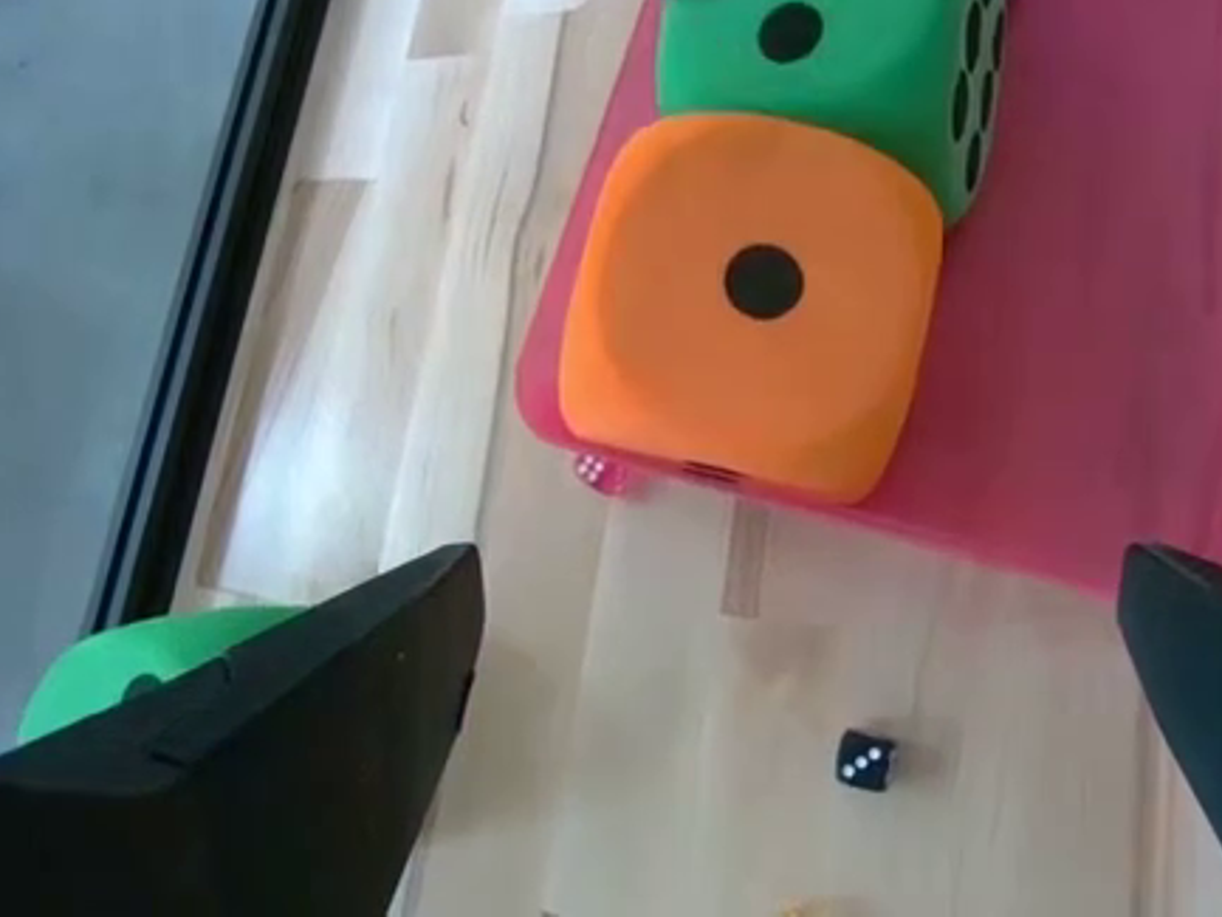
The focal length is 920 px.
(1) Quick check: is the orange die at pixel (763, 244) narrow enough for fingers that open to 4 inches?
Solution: yes
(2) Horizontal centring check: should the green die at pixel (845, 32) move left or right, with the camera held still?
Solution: left
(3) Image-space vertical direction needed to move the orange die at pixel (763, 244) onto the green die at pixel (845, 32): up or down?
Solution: up
